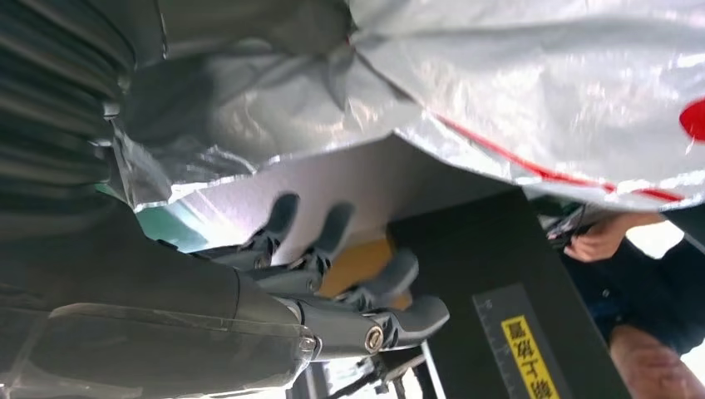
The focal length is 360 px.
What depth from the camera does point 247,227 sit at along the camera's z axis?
0.28m

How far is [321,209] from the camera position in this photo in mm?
291

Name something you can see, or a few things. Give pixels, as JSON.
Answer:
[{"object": "package", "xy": [539, 100]}]

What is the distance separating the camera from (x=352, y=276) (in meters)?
0.48
